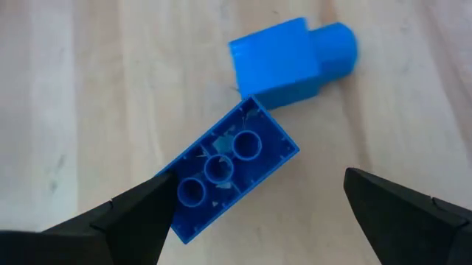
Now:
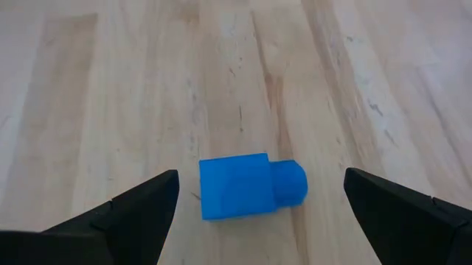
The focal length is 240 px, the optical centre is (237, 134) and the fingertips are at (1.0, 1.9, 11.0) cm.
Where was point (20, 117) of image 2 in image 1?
[71, 47]
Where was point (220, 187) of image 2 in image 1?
[253, 63]
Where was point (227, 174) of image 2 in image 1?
[260, 49]
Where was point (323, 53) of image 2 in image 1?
out of view
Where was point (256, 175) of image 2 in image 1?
[293, 43]
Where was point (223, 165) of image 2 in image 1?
[255, 41]
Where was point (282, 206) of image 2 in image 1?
[329, 78]
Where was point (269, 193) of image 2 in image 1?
[312, 60]
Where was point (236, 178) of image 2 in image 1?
[270, 51]
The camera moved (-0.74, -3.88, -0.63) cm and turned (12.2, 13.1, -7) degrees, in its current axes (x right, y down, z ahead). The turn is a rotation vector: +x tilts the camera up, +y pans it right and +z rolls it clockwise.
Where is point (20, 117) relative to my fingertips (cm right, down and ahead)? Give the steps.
Same point in image 1: (71, 47)
Lens distortion: small
With the camera's turn undone = (71, 47) rotated by (-12.2, -13.1, 7) degrees = (1, 65)
Disparity in y = 65 - 117 = -52 px
Pixels from centre = 65 - 134 = -69 px
Depth = (focal length * move down - pixels from centre * move ahead) / disparity = (240 * (-3.88) - (-69) * (-0.63)) / (-52) = (-931.2 - 43.47) / (-52) = -974.67 / (-52) = 18.7 cm
Right of the camera: about -17.2 cm
Down from the camera: about -1.4 cm
Offset = (right, down, depth) - fingertips = (-17.2, -1.4, 18.7) - (1.0, 1.9, 11.0) = (-18.2, -3.3, 7.7) cm
Between the fingers? no
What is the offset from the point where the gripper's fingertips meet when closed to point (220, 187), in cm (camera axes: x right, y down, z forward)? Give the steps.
Same point in image 1: (253, 63)
Lens distortion: small
With the camera's turn undone = (253, 63) rotated by (-12.2, -13.1, 7) degrees = (203, 115)
Disparity in y = 115 - 187 = -72 px
Pixels from centre = 115 - 134 = -19 px
Depth = (focal length * move down - pixels from centre * move ahead) / disparity = (240 * (-3.88) - (-19) * (-0.63)) / (-72) = (-931.2 - 11.97) / (-72) = -943.17 / (-72) = 13.1 cm
Right of the camera = (x - centre x) * depth / focal length = (220 - 237) * 13.1 / 240 = -0.9 cm
Down from the camera = (y - centre y) * depth / focal length = (187 - 134) * 13.1 / 240 = 2.9 cm
Offset = (right, down, depth) - fingertips = (-0.9, 2.9, 13.1) - (1.0, 1.9, 11.0) = (-1.9, 1.0, 2.1) cm
Between the fingers? no
